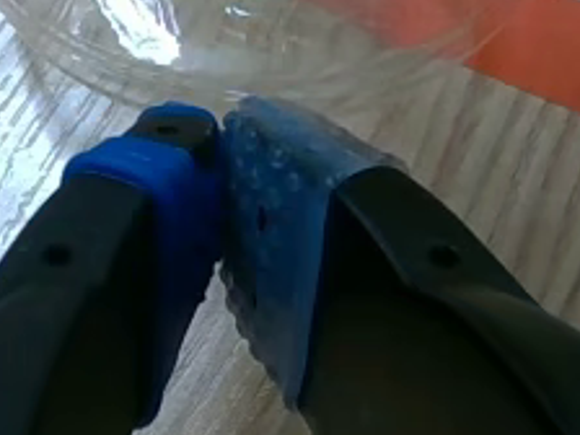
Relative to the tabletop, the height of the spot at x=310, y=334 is 1.3 inches.
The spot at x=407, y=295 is 2.1 inches above the tabletop.
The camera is 5.4 inches above the tabletop.
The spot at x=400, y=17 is 0.0 inches above the tabletop.
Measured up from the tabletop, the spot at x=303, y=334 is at 1.2 inches.
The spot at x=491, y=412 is 2.2 inches above the tabletop.
